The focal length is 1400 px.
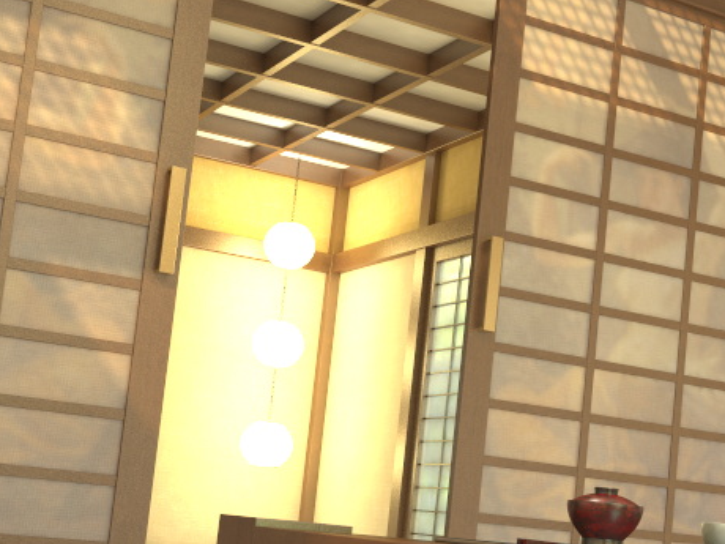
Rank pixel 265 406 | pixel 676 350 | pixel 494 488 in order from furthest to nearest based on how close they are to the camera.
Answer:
1. pixel 265 406
2. pixel 676 350
3. pixel 494 488

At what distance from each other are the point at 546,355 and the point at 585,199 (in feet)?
1.80

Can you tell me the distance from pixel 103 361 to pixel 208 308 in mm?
6510

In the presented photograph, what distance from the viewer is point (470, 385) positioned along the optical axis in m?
4.34

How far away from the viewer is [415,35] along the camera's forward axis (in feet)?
25.6

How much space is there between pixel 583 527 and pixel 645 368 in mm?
2977

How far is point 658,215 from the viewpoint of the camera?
474 cm

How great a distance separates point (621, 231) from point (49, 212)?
6.19 feet

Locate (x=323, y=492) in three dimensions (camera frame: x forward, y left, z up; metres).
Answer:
(10.35, 0.28, -1.63)

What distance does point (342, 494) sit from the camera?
33.0 feet

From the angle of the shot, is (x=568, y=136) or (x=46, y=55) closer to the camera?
(x=46, y=55)

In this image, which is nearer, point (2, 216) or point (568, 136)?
point (2, 216)

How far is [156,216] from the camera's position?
3.98 meters

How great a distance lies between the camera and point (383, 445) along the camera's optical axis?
31.4 feet

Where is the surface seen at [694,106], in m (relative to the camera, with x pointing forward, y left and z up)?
(4.86, -1.16, 0.58)

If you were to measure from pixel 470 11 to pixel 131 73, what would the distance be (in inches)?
143

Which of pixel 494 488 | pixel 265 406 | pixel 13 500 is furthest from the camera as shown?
pixel 265 406

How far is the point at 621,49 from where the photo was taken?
4.75 meters

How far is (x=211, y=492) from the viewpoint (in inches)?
402

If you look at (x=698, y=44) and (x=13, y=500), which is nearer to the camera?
(x=13, y=500)

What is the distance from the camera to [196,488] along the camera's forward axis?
10171 mm

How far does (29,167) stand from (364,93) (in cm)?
496

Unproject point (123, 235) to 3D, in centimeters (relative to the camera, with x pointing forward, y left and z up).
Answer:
(395, 65, 10)
